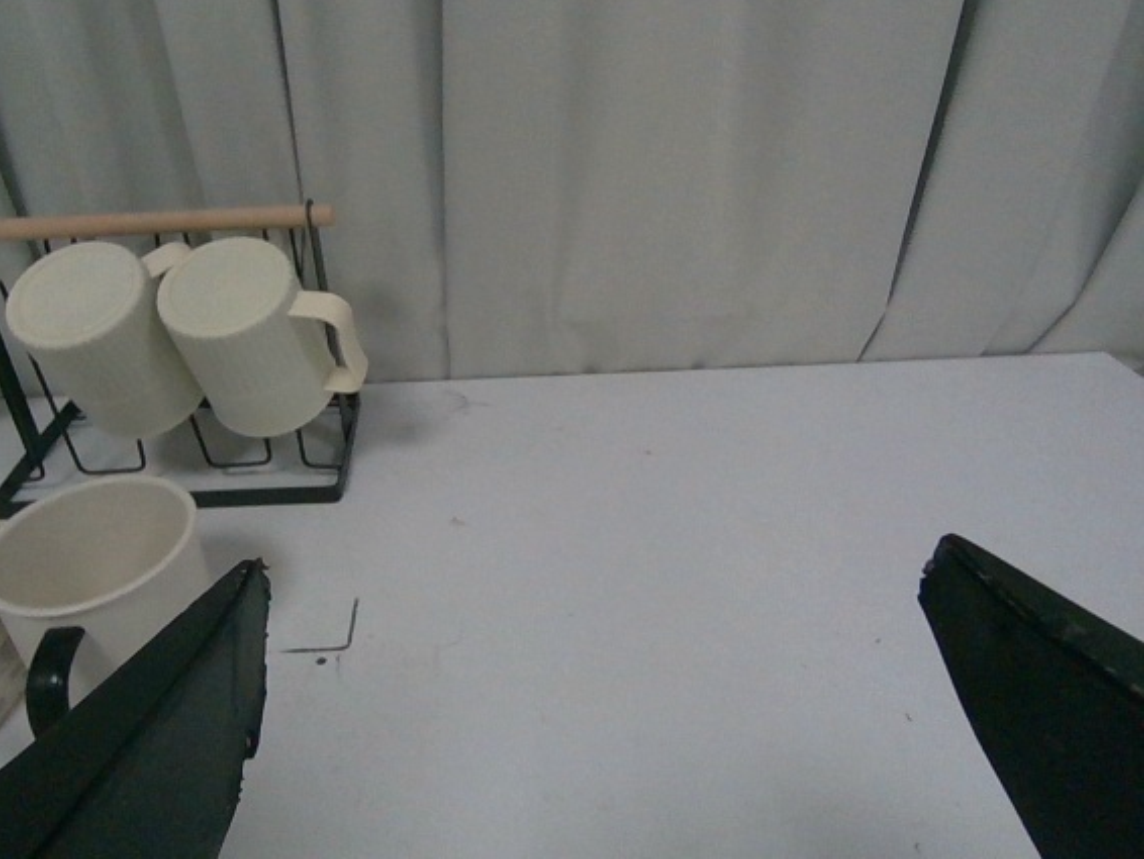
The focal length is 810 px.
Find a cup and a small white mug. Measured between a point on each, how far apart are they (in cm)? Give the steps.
Cup: at (243, 324), depth ≈ 41.6 cm
Small white mug: at (81, 308), depth ≈ 42.1 cm
Offset in the image plane ≈ 8.8 cm
Depth offset = 42.1 − 41.6 = 0.5 cm
Straight-line distance = √(offset in the image plane² + depth offset²) = √(8.8² + 0.5²) = 8.8 cm
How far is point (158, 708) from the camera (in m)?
0.073
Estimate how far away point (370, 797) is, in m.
0.347
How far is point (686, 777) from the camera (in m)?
0.352
